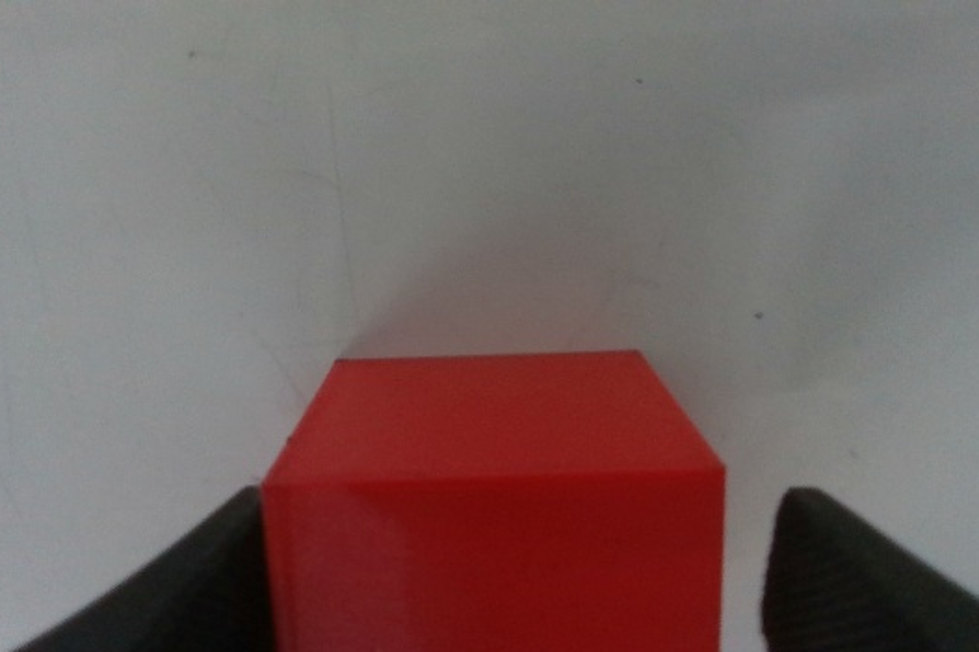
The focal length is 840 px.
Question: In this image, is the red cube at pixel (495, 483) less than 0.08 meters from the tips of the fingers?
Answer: yes

